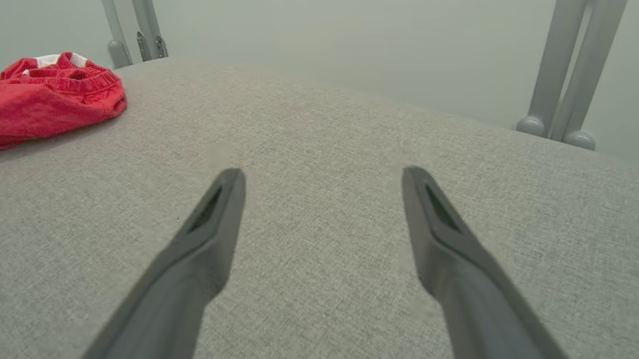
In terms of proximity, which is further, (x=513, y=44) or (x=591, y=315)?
(x=513, y=44)

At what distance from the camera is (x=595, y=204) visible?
10.12 inches

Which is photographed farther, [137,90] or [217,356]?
[137,90]

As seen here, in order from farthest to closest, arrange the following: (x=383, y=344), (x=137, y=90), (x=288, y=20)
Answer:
(x=288, y=20) > (x=137, y=90) > (x=383, y=344)

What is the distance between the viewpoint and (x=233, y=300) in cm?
20.8

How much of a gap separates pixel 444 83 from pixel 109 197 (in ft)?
1.875

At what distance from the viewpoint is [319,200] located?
266 mm

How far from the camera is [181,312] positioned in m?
0.071

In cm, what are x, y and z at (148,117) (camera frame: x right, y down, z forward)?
(-16.8, -6.1, 38.3)

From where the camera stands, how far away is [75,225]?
262 millimetres

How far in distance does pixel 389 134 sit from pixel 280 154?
0.095 m

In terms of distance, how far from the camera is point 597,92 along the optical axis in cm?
54.3

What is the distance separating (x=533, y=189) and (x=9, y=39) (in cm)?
109.2

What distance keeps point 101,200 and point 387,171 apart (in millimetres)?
206

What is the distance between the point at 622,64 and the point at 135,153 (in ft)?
1.936

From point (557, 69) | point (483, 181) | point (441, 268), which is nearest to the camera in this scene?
point (441, 268)

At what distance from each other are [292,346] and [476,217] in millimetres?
134

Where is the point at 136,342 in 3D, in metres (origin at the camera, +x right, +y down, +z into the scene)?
(-0.028, 0.025, 0.062)

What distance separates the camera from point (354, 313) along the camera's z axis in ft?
0.650

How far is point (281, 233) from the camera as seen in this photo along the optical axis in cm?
24.3

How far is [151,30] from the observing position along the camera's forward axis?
112.8cm

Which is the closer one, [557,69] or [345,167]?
[345,167]

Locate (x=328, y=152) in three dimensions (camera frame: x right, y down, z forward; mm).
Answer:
(7, -21, 312)
